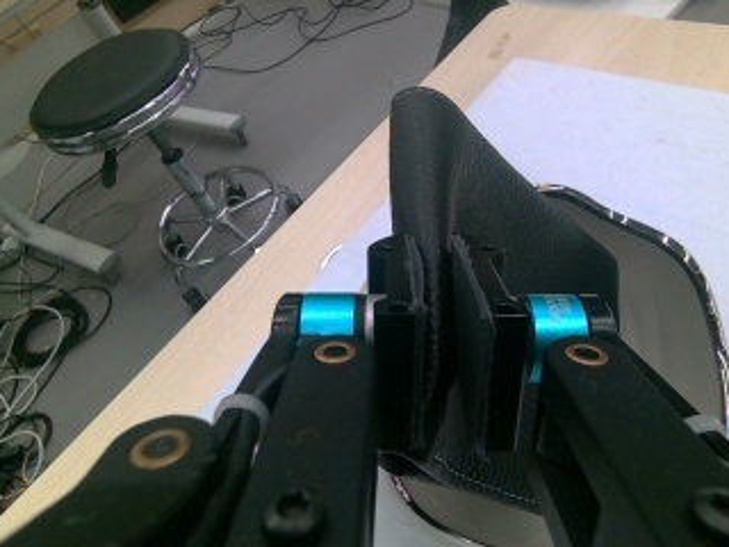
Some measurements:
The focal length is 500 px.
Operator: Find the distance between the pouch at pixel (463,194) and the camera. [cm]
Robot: 14.4
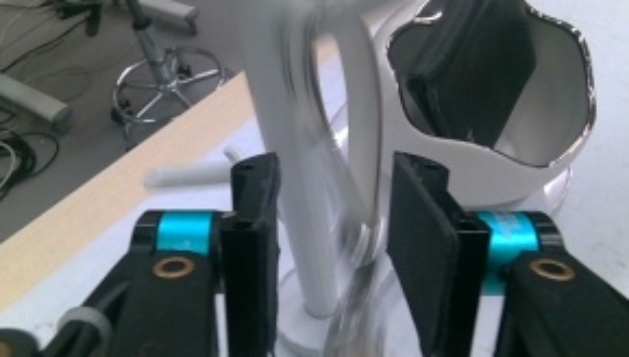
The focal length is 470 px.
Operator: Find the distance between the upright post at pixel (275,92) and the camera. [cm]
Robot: 14.8
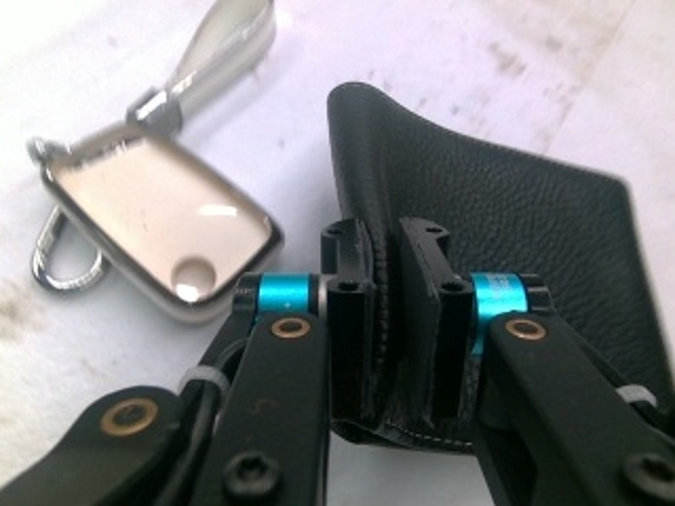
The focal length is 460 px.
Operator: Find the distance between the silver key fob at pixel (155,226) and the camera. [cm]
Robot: 13.4
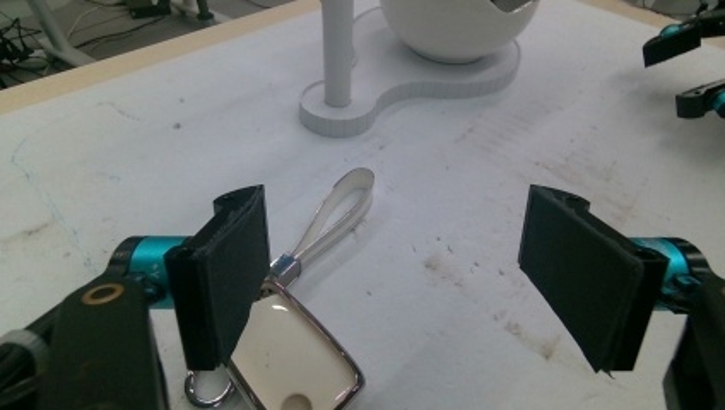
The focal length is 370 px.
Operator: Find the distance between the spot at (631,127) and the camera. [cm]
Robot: 30.7
